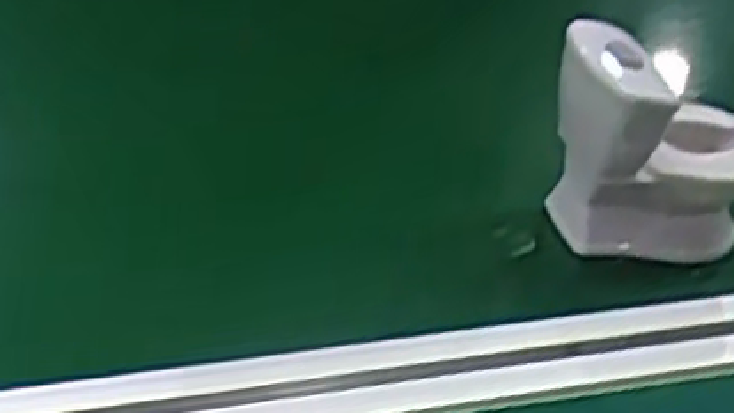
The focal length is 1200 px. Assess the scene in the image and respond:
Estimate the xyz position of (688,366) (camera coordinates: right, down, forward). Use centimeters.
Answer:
(13.4, 6.6, 50.7)

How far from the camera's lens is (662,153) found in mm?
529

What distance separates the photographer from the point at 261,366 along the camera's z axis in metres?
0.461

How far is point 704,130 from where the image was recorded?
559 millimetres

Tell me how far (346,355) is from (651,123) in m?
0.162

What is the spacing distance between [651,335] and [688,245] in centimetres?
7.8

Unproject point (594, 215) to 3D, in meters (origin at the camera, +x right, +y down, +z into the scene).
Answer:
(0.104, 0.004, 0.558)

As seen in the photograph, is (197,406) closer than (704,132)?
Yes

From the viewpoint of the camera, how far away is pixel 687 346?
1.679ft

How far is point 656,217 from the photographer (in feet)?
1.842

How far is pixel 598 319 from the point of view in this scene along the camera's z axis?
51.3 centimetres

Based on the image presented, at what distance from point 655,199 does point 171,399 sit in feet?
0.800

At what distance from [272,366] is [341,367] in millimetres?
27

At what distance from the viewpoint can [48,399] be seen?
0.429 meters

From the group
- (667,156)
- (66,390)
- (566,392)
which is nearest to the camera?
(66,390)

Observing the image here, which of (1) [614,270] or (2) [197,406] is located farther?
(1) [614,270]

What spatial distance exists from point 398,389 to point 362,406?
1.7cm

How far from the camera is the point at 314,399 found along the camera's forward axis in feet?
1.482

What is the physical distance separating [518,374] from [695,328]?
9.2 cm

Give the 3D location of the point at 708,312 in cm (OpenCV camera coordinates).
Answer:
(14.9, 4.7, 53.3)

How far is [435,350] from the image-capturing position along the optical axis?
48.3cm

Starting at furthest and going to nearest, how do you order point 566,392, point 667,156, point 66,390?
point 667,156 > point 566,392 > point 66,390

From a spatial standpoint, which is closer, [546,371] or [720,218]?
[546,371]
